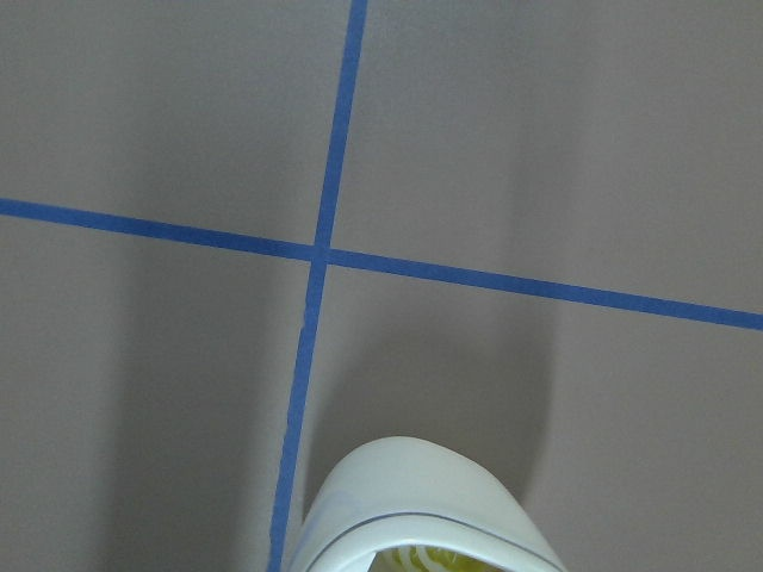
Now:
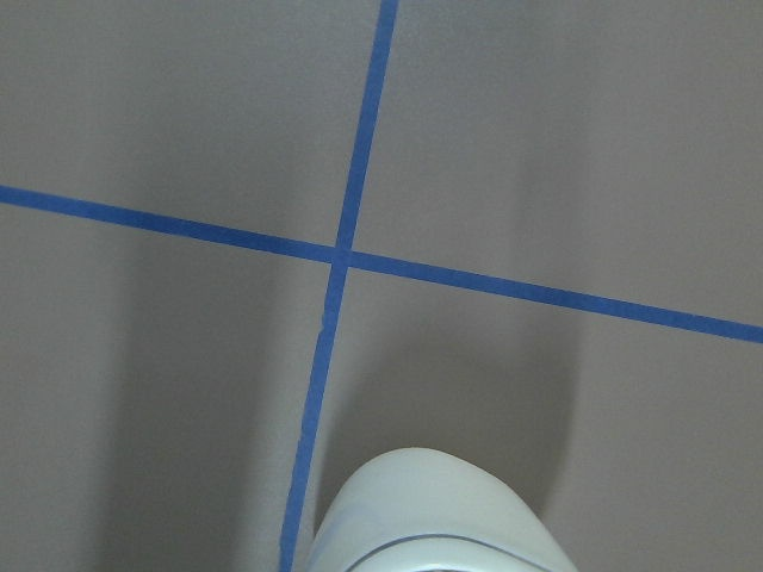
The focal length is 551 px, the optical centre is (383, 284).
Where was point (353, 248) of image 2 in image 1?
[331, 246]
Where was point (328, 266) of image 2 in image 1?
[308, 264]
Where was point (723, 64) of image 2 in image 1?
[685, 56]
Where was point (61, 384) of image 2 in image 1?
[54, 386]
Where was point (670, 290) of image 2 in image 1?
[641, 277]
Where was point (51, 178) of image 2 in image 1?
[39, 187]
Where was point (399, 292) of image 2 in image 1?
[378, 287]
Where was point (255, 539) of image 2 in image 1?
[246, 530]
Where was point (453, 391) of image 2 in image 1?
[433, 381]
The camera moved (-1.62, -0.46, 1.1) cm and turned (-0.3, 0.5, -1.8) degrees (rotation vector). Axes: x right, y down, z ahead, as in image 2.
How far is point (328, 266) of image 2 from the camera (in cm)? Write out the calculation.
In image 1: (308, 264)
Lens distortion: small
With the camera's turn undone = (308, 264) rotated by (0.3, -0.5, 1.8) degrees = (304, 259)
Disparity in x = 304 − 328 = -24 px
Pixels from centre = 304 − 383 = -79 px
Depth = (focal length × move right − pixels from centre × move ahead) / disparity = (551 × (-1.62) − (-79) × 1.1) / (-24) = (-892.62 − (-86.9)) / (-24) = -805.72 / (-24) = 33.6 cm
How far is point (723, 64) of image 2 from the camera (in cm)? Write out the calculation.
In image 1: (685, 56)
Lens distortion: small
With the camera's turn undone = (685, 56) rotated by (0.3, -0.5, 1.8) degrees = (686, 63)
Disparity in x = 686 − 723 = -37 px
Pixels from centre = 686 − 383 = 303 px
Depth = (focal length × move right − pixels from centre × move ahead) / disparity = (551 × (-1.62) − 303 × 1.1) / (-37) = (-892.62 − 333.3) / (-37) = -1225.92 / (-37) = 33.1 cm
